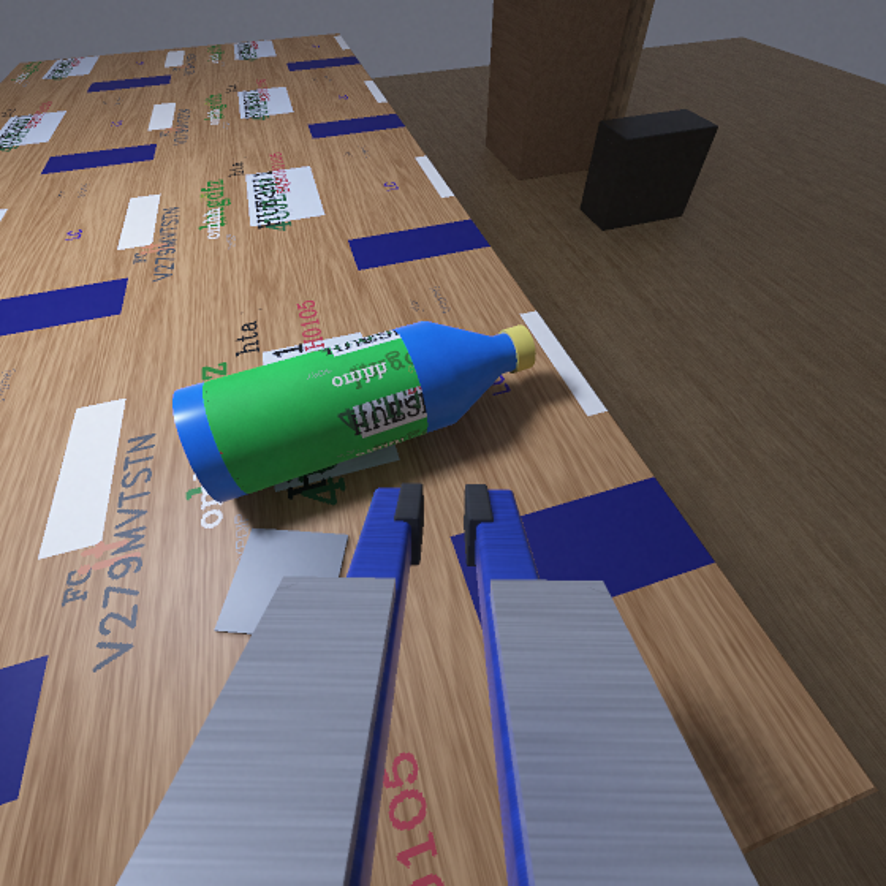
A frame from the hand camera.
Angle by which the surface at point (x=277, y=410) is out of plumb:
57°
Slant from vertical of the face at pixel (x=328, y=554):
90°
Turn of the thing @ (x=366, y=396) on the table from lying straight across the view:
23°
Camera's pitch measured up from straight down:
37°
